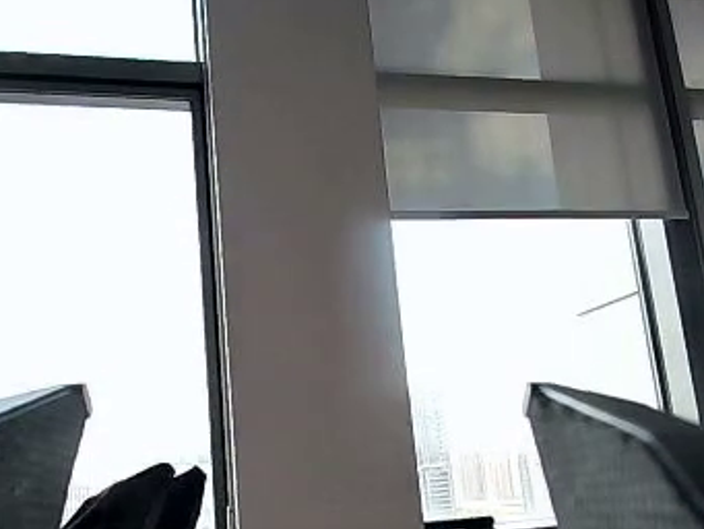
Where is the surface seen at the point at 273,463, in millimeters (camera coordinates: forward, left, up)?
(1389, 182, -459)

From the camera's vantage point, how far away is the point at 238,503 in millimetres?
1343

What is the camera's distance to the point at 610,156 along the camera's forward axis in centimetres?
204.1

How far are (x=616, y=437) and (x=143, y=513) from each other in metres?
0.244

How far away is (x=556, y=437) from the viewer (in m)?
0.084

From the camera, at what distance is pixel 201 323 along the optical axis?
5.201ft

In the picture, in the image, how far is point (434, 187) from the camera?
6.081 feet

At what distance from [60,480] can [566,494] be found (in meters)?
0.071

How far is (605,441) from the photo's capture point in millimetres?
69

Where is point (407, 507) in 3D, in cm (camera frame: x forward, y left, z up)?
(141.7, -13.3, -57.2)

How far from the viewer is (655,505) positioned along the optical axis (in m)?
0.060

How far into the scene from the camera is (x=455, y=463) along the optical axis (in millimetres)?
1621

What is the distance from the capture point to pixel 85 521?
0.808 ft

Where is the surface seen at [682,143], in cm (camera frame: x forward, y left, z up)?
(209.9, -102.6, 36.3)
